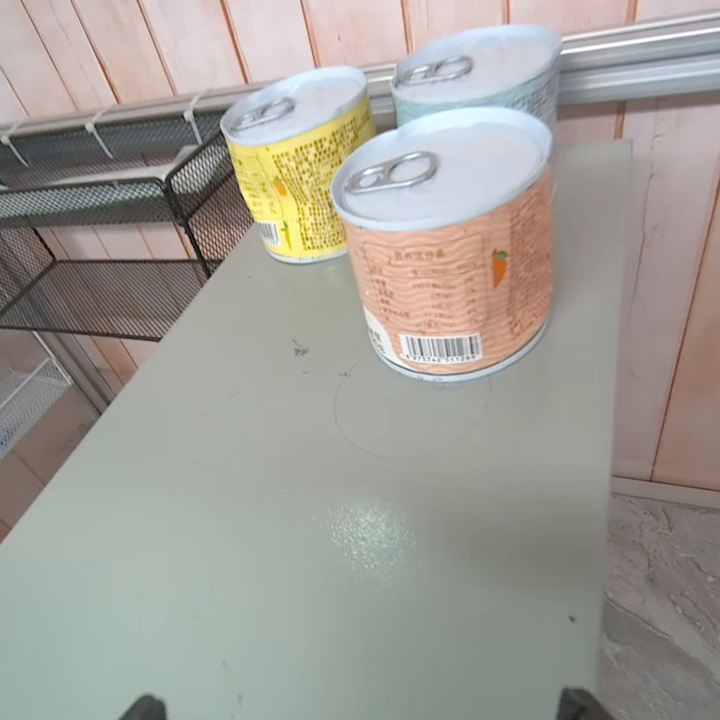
Q1. Looking at the picture, what's the actual width of the plain-lidded tin at (442, 192) in m? Just the number.
A1. 0.070

Q2. Tell me how far into the scene the plain-lidded tin at (442, 192) sits, measured from the camera. In m, please. Just the number.
A2. 0.171

